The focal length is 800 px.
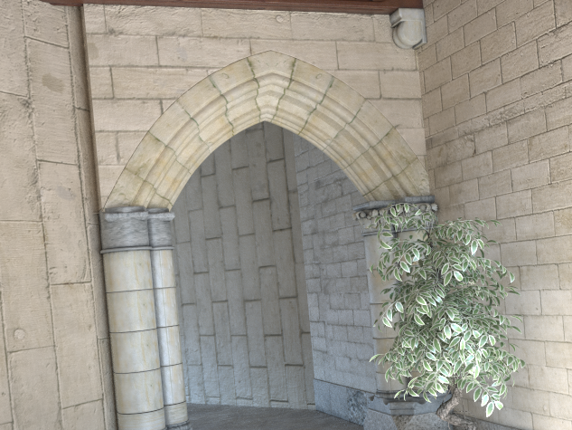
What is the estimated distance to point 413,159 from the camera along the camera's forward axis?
5.30 meters

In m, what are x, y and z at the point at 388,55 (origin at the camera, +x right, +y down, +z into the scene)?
(0.67, -1.04, 5.32)

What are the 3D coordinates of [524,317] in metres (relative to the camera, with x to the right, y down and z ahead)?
(1.33, 0.57, 4.37)

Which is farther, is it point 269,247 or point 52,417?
point 269,247

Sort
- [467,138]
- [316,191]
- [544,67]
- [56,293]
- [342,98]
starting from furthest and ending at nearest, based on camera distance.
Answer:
[316,191], [342,98], [467,138], [56,293], [544,67]

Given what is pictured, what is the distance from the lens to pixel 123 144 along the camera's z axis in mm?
4696

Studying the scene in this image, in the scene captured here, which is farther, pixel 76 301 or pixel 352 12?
pixel 352 12

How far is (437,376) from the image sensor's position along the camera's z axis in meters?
3.82

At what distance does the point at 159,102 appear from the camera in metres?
4.79

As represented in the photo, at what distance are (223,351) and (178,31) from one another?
436 centimetres

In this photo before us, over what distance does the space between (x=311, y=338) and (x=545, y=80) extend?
408 cm

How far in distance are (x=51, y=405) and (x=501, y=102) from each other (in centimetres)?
297

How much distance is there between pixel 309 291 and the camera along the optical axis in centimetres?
757

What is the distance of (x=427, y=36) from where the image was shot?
5248mm

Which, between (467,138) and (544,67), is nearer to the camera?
(544,67)

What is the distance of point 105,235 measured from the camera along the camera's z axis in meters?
4.62

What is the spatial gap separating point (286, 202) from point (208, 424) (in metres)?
2.23

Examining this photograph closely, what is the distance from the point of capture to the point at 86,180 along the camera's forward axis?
15.5ft

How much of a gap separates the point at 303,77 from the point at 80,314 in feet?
6.52

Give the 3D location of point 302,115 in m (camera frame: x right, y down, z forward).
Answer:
(0.11, -0.64, 5.25)

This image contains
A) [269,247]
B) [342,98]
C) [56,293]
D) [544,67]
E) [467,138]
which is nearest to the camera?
[544,67]

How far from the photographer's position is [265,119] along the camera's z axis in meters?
5.24

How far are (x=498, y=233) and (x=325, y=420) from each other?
9.97 ft
